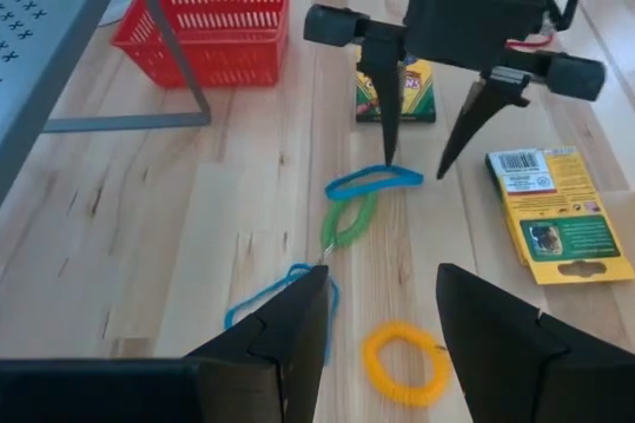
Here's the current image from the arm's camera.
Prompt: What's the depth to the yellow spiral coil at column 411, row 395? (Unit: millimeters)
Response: 227

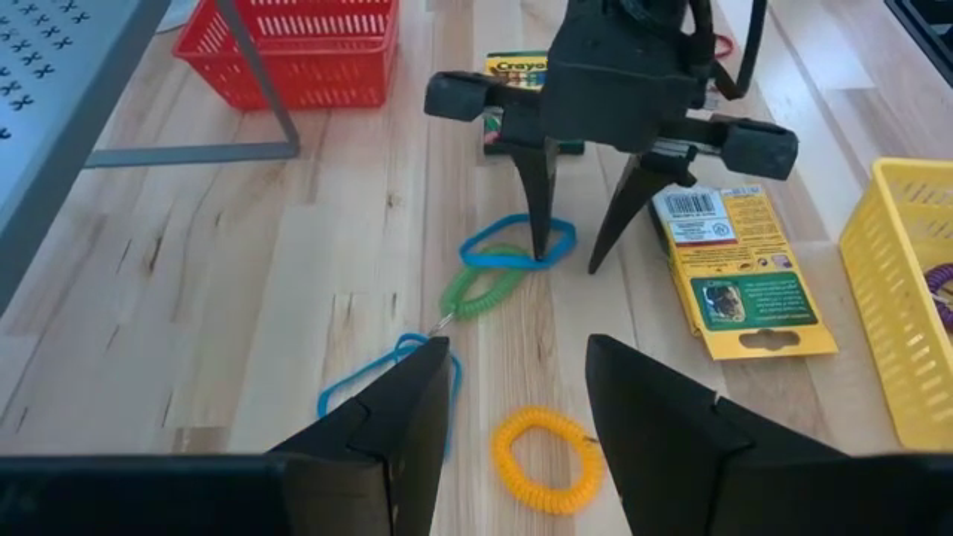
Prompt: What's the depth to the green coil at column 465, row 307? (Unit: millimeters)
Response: 284

